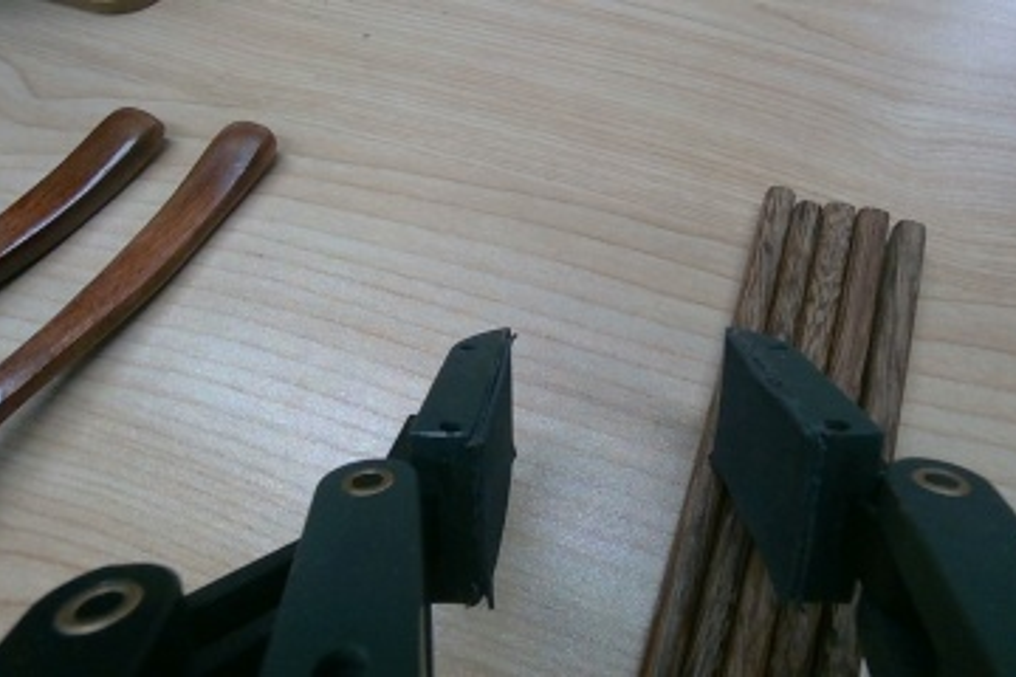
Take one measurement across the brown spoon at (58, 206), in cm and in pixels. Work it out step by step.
Actual span ≈ 1.4 cm
Edges: (39, 185), (76, 227)
Span in the image = √((76 - 39)² + (227 - 185)²) = 56 px
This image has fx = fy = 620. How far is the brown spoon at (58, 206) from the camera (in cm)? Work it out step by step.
Depth = focal length × actual span / span in the image = 620 × 1.4 / 56 = 15.5 cm
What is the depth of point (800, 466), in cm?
7.0
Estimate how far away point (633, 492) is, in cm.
11.5
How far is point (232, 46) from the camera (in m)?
0.19
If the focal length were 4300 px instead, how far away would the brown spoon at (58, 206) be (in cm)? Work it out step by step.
Depth = focal length × actual span / span in the image = 4300 × 1.4 / 56 = 107.5 cm
